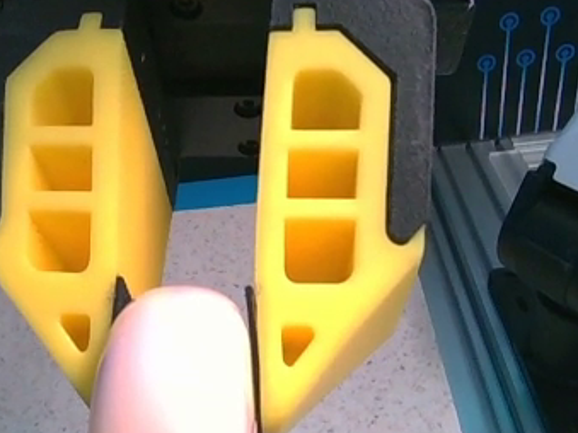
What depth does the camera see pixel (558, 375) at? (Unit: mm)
456 millimetres

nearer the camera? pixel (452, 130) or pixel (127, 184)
pixel (127, 184)

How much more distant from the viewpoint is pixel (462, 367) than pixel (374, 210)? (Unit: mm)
397 millimetres

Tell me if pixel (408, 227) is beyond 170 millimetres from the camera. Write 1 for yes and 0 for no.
0

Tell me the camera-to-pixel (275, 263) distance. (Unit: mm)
99 millimetres

